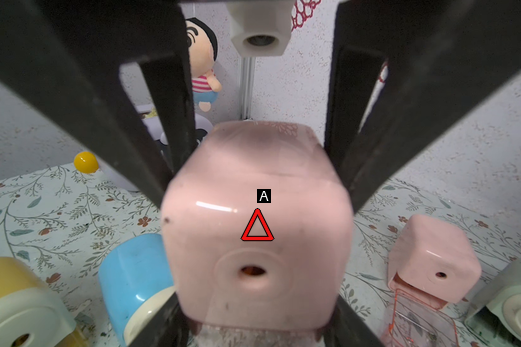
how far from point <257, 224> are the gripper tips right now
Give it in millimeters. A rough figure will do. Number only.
61

